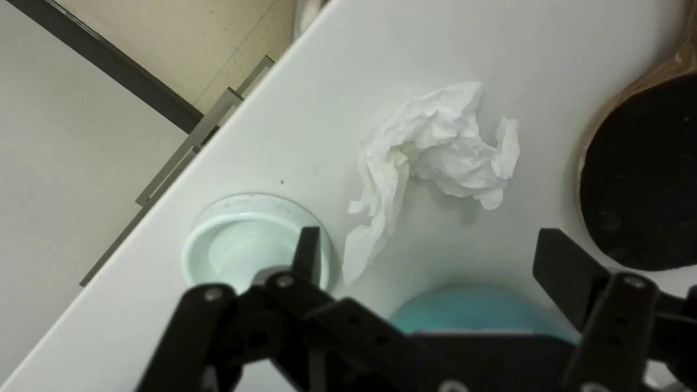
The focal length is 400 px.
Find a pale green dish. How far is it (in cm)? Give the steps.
Pixel: (242, 240)
Edge pixels: (183, 246), (329, 239)
Span in the image = sqrt((329 - 183)^2 + (246 - 239)^2) = 146 px
Actual span ≈ 9.3 cm
Depth = focal length * actual span / span in the image = 400 * 9.3 / 146 = 25.5 cm
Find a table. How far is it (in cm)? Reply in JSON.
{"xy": [305, 136], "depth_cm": 23.8}
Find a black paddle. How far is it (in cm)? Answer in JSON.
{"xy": [645, 179], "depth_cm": 24.9}
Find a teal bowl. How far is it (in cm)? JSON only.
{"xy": [479, 310], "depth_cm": 24.9}
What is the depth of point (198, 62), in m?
1.032
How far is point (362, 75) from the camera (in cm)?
22.0
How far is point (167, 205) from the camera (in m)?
0.262
